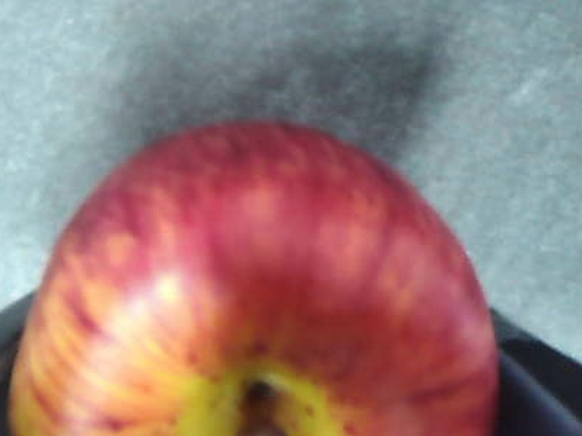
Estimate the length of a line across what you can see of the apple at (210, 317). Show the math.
Actual span ≈ 6.1 cm
Edges: (28, 317), (489, 317)
Span in the image = 489 - 28 = 461 px
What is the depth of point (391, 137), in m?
0.146
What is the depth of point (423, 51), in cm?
14.3
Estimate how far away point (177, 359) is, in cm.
7.7
